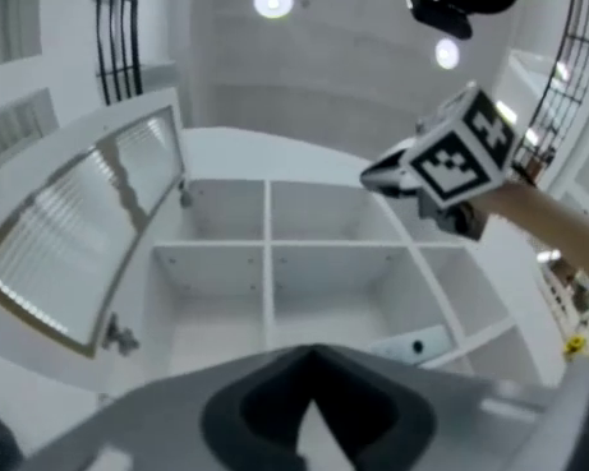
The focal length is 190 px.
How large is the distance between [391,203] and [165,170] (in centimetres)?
81.3

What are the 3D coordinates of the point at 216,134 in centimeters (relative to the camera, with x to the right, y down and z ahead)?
(-82.7, -106.7, 187.5)

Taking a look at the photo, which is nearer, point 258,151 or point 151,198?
point 151,198

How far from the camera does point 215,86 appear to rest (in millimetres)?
3432

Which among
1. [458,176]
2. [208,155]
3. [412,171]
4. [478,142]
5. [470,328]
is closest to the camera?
[478,142]

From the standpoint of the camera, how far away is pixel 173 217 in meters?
0.510

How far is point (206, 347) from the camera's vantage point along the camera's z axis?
0.456m

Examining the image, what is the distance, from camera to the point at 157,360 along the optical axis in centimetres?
35.1

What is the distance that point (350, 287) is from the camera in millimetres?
623

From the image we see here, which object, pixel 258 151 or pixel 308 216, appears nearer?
pixel 308 216

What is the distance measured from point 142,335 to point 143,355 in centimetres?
4.4

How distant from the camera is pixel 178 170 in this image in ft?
1.714

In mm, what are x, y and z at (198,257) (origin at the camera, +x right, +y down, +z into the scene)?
(-229, 49, 437)

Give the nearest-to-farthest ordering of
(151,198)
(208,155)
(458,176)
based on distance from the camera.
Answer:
(458,176) < (151,198) < (208,155)

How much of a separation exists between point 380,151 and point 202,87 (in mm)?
4623

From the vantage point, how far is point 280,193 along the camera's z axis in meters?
0.703

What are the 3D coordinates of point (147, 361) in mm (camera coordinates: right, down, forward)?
(-321, 262, 311)

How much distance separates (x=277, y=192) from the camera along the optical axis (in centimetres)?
70.0

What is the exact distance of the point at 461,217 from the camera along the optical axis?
0.603 ft

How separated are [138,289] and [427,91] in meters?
6.445

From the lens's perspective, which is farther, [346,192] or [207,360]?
[346,192]

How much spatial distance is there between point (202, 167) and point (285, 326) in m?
1.193

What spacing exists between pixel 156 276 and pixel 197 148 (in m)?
1.499
